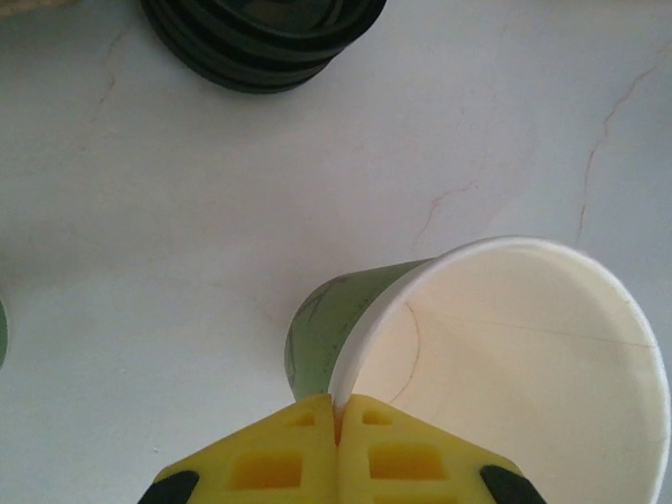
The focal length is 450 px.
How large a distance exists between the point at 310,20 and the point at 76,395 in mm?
180

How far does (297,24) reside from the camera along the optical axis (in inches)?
7.22

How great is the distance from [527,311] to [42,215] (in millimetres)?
182

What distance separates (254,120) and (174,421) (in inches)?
5.45

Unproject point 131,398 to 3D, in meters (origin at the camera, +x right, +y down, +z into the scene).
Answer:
(-0.085, 0.061, 0.186)

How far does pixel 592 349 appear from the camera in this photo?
12.1cm

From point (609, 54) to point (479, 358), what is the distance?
25.1 centimetres

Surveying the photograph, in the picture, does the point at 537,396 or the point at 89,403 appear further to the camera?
the point at 89,403

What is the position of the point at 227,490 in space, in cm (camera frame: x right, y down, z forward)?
(-1.4, 3.2, 6.0)

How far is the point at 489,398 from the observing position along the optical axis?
148 mm

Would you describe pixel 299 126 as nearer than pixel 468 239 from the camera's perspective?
Yes

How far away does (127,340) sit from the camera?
0.613 ft

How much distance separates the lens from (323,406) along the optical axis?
3.33 inches

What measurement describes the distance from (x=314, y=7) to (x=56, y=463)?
212mm

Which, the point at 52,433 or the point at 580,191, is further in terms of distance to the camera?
the point at 580,191

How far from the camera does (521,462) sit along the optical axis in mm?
133

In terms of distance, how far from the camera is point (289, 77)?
0.188 metres

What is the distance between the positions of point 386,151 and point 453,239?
0.060m

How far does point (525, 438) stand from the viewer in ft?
0.444

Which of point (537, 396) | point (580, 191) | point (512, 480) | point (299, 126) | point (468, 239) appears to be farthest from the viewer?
point (580, 191)

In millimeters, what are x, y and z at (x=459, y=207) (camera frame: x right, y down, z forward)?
(67, -24, 247)

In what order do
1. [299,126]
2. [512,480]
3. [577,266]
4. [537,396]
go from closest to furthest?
[512,480] < [577,266] < [537,396] < [299,126]

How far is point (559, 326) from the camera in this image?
0.126m
